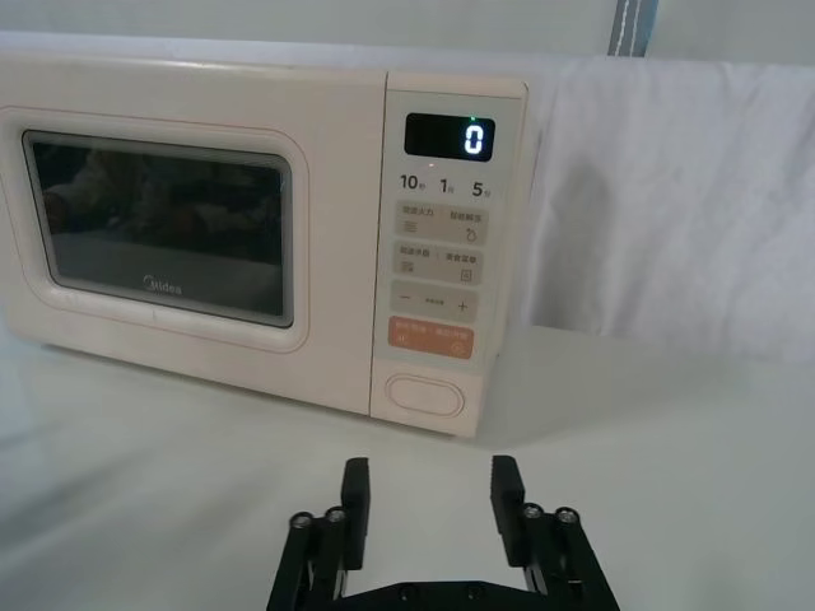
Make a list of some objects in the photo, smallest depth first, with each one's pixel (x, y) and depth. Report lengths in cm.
cream microwave oven: [340, 238], 33.2 cm
white cloth: [674, 203], 58.0 cm

